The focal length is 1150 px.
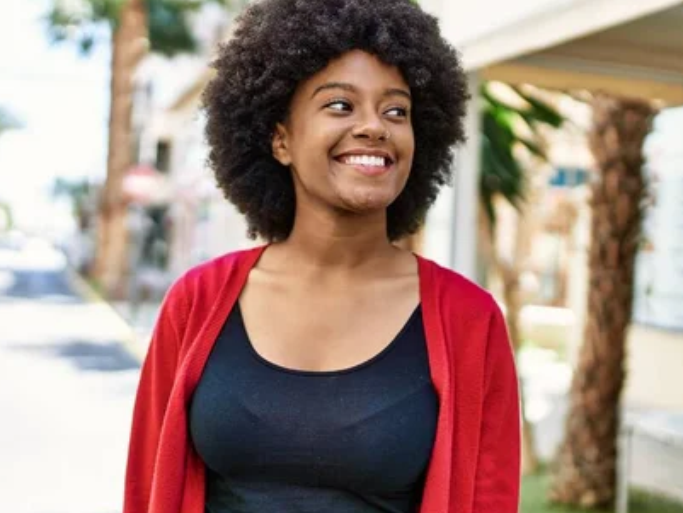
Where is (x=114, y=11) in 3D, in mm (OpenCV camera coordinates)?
(-5249, -5680, 26815)

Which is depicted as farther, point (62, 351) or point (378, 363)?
point (62, 351)

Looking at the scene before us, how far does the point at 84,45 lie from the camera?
97.3ft

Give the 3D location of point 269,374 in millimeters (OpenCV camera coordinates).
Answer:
(-114, 187, 1832)

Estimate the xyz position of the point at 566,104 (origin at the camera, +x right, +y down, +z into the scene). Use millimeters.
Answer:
(3095, -2085, 15944)

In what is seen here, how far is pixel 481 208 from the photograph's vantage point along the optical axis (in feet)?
23.4

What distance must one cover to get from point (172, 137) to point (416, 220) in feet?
146

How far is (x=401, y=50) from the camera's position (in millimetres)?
1958

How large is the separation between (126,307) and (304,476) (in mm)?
23466

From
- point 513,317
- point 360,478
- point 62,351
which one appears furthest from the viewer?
point 62,351

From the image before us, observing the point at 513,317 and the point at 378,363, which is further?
the point at 513,317

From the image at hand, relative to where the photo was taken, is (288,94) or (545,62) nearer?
(288,94)

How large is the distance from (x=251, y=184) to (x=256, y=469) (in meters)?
0.62

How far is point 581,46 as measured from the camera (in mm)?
4925

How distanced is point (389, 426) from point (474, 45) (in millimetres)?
3020

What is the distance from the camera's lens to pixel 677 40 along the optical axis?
495 centimetres

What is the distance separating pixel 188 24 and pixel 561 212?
1724cm

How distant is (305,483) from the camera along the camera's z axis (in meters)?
1.78

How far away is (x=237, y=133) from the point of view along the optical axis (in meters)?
2.16

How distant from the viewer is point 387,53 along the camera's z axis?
6.37 feet

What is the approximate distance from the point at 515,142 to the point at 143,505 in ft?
17.3

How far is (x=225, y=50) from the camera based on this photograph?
2.19 metres

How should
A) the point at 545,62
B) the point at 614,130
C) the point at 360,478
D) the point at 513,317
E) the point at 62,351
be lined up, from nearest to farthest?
the point at 360,478 < the point at 545,62 < the point at 614,130 < the point at 513,317 < the point at 62,351
